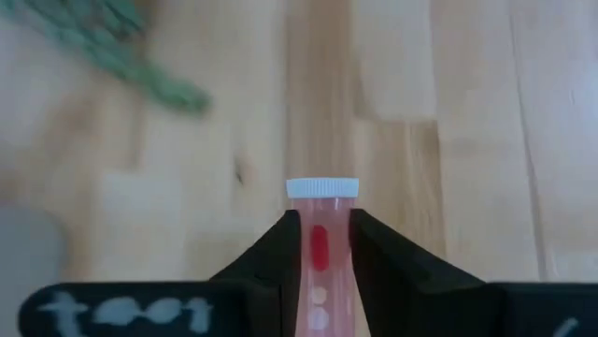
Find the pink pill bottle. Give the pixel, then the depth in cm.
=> x=320, y=252, 12 cm
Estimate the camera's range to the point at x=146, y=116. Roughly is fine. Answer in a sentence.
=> From where the picture was taken, the point at x=146, y=116 is about 16 cm away.
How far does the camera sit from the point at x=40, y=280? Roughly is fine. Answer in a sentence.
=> The distance between the lens and the point at x=40, y=280 is 15 cm.
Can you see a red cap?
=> no
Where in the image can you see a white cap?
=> x=322, y=188
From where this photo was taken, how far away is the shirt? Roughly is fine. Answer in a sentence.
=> No shirt in view, so I can't say.
